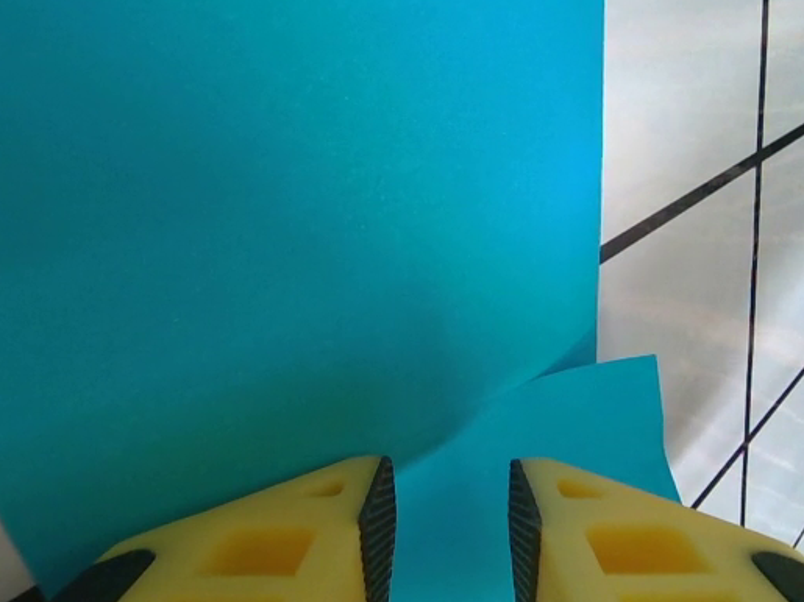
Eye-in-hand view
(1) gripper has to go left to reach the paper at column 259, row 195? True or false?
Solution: True.
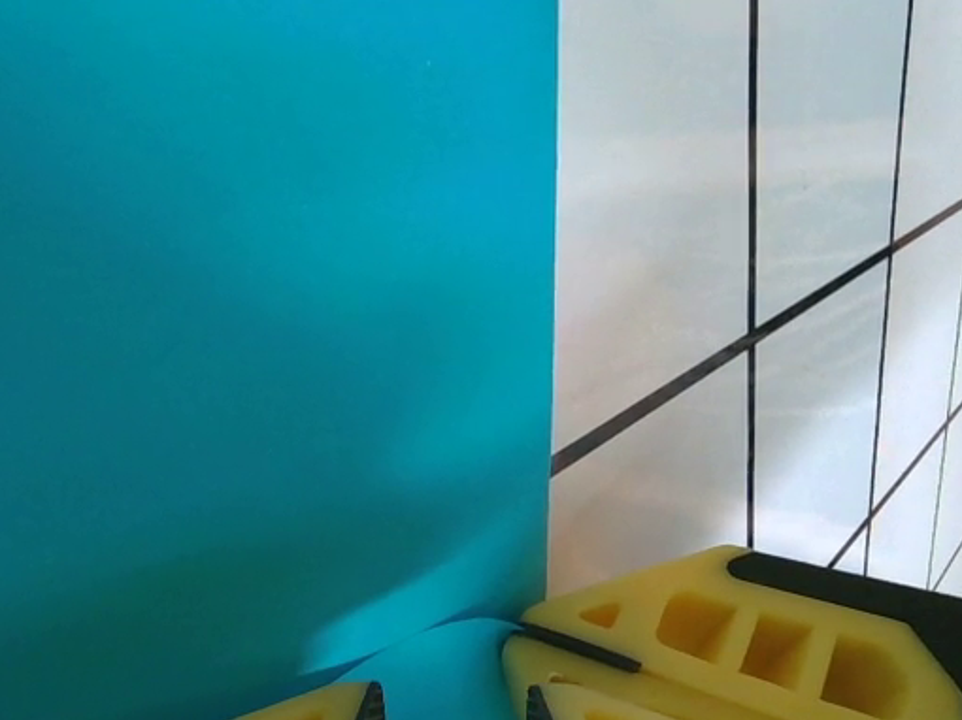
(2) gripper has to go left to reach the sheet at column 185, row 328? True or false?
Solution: True.
